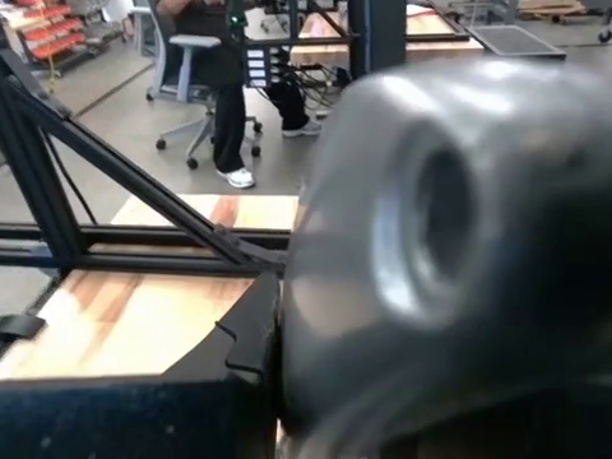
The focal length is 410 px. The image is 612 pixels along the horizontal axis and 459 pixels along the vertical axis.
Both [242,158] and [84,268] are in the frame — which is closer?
[84,268]

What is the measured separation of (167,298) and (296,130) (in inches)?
93.36

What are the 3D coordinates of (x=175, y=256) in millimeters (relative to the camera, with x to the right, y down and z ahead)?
(-159, 33, 493)

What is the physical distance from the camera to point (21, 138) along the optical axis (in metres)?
0.401

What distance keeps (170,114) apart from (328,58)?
1.747 m

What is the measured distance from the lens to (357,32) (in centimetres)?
35.7

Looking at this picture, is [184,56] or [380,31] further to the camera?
[184,56]

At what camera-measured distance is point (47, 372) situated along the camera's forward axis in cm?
38.1

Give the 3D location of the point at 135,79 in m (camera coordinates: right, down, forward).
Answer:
(-1.637, -1.439, 3.844)

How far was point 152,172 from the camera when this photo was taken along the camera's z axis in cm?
231.3

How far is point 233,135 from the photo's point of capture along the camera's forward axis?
85.17 inches

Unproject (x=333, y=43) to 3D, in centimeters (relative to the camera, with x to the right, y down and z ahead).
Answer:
(11.4, -79.1, 176.3)

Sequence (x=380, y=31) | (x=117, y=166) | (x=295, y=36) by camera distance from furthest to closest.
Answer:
(x=295, y=36), (x=117, y=166), (x=380, y=31)

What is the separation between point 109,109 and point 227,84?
1.724 meters

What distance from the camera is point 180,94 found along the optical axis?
2.102 meters

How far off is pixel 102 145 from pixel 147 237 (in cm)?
15.2

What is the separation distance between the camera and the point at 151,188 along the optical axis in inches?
16.83

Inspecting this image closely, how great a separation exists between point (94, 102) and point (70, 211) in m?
3.425

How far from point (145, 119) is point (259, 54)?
1.520m

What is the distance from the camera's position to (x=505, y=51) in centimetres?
162.2

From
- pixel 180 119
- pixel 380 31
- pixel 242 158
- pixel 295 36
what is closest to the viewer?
pixel 380 31

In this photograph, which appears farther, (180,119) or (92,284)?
(180,119)

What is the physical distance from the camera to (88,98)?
3377 mm
